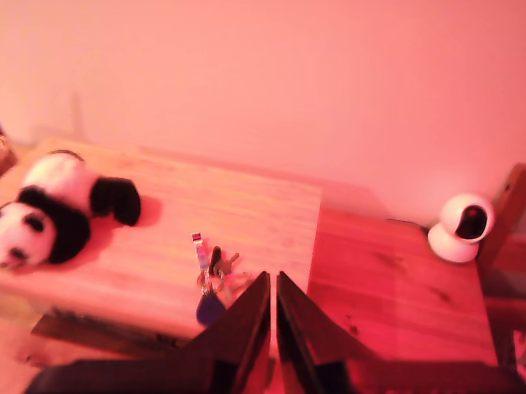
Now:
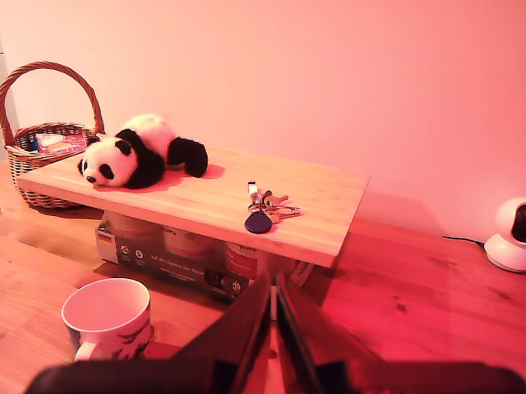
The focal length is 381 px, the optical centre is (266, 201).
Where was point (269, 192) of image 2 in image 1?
[217, 252]
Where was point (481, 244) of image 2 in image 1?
[425, 229]
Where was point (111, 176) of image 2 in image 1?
[27, 257]
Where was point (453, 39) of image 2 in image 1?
[412, 31]
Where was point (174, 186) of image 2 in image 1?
[106, 248]
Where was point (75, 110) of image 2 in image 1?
out of view
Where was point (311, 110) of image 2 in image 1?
[253, 100]
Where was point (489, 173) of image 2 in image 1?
[437, 166]
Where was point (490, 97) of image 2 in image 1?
[446, 95]
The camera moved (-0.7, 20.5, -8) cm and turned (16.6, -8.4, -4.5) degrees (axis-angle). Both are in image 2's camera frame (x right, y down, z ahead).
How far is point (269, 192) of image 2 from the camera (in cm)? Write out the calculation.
In image 1: (217, 252)
Lens distortion: small
With the camera's turn undone = (217, 252) rotated by (-16.6, 8.4, 4.5) degrees = (263, 369)
Disparity in y = 369 - 192 = 177 px
Pixels from centre = 369 - 201 = 168 px
Depth = (focal length * move down - pixels from centre * move ahead) / disparity = (381 * 20.5 - 168 * (-8)) / 177 = (7810.5 - (-1344)) / 177 = 9154.5 / 177 = 51.7 cm
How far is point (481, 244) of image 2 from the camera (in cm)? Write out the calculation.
In image 1: (425, 229)
Lens distortion: small
With the camera's turn undone = (425, 229) rotated by (-16.6, 8.4, 4.5) degrees = (503, 370)
Disparity in y = 370 - 244 = 126 px
Pixels from centre = 370 - 201 = 169 px
Depth = (focal length * move down - pixels from centre * move ahead) / disparity = (381 * 20.5 - 169 * (-8)) / 126 = (7810.5 - (-1352)) / 126 = 9162.5 / 126 = 72.7 cm
